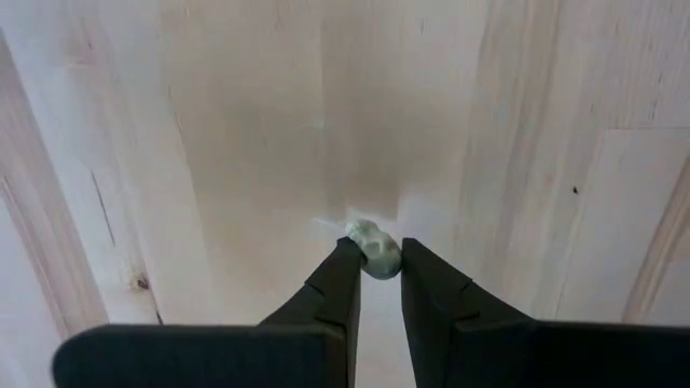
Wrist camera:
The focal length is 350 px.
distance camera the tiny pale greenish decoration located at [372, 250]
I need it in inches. 3.9 in
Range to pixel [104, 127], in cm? 10.5 cm
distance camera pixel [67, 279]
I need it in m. 0.126 m
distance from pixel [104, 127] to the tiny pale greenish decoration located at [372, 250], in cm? 8.9 cm
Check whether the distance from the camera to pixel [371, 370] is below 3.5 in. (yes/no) No
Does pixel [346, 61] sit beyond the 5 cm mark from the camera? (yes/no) Yes
